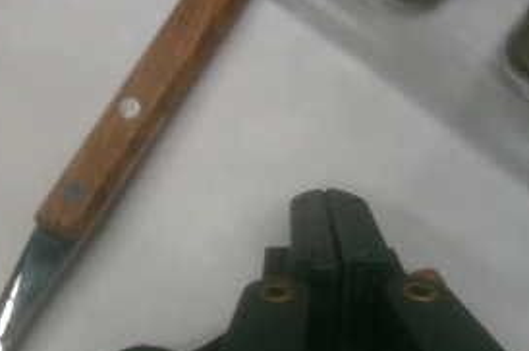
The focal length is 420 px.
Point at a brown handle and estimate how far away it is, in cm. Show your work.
Location: (161, 80)
Endpoints: (127, 81), (172, 111)
Size in the image = sqrt((172 - 127)^2 + (111 - 81)^2) = 54 px
Actual size ≈ 1.5 cm
Depth = focal length * actual size / size in the image = 420 * 1.5 / 54 = 11.7 cm
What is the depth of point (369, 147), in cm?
12.1
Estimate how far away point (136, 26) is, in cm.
13.7
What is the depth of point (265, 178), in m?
0.120
